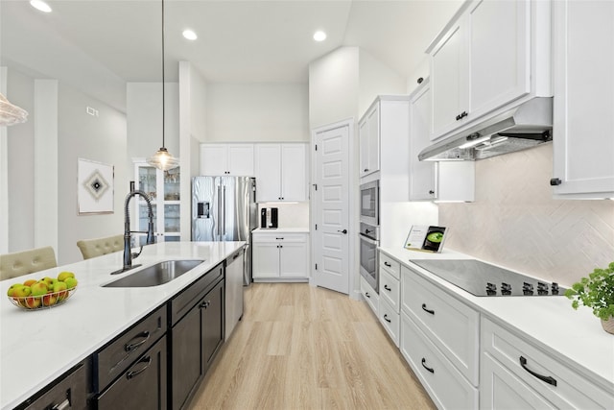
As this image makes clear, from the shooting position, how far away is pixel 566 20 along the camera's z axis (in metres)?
1.08

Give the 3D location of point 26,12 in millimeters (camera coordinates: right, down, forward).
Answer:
(-3214, -2198, 3068)

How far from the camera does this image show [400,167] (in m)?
2.87

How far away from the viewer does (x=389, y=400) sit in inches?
71.7

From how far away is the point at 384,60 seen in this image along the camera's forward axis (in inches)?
150

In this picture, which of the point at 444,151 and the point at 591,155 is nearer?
the point at 591,155

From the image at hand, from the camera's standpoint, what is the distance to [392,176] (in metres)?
2.87

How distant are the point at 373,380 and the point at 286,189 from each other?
10.6ft

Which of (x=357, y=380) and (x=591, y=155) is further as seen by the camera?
(x=357, y=380)

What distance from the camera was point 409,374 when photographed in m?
2.09

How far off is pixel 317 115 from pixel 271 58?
1.12 m

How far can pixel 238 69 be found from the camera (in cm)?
450

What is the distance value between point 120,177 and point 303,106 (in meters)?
4.86

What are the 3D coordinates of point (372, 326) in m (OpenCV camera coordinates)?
(0.71, 1.32, 2.89)

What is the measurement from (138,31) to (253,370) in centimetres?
421

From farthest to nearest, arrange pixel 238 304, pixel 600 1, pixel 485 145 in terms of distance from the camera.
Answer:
pixel 238 304, pixel 485 145, pixel 600 1

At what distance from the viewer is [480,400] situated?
48.9 inches

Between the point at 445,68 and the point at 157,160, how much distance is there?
283 centimetres

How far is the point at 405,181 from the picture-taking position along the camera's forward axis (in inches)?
113

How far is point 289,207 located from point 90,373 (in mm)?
4186

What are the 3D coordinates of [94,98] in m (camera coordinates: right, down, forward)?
(-4.49, -2.25, 5.66)

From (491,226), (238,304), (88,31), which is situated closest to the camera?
(491,226)

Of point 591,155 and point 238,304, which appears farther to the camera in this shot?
point 238,304
